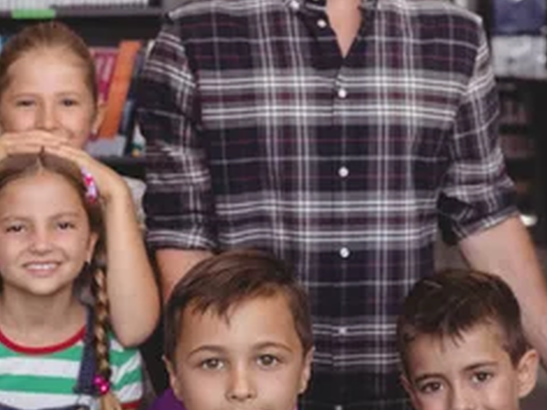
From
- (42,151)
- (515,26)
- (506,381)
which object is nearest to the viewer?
(506,381)

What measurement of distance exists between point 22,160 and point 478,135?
746 millimetres

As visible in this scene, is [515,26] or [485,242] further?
[515,26]

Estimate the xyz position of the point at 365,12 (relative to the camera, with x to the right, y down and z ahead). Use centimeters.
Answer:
(15, -31, 217)

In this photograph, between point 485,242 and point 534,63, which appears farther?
point 534,63

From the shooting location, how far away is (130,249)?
6.70 ft

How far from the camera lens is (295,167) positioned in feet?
7.06

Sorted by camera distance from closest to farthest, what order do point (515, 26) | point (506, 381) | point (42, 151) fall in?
1. point (506, 381)
2. point (42, 151)
3. point (515, 26)

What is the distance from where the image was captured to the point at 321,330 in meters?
2.19

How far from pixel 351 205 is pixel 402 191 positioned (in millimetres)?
87

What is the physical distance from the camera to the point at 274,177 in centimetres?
216

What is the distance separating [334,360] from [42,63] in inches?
29.5

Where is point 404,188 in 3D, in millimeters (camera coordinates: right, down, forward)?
(213, -26, 2166)

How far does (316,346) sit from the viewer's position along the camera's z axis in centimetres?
220

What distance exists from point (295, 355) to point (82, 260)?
1.58ft

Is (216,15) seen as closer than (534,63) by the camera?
Yes

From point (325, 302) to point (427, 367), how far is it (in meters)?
0.47

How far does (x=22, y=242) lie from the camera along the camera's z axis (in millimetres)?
1964

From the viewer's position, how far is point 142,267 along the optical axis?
2.04 m

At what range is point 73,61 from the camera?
243 centimetres

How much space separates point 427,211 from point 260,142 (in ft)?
0.99

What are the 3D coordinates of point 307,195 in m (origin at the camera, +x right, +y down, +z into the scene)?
(0.05, -0.02, 2.16)

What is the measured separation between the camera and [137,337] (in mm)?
2037
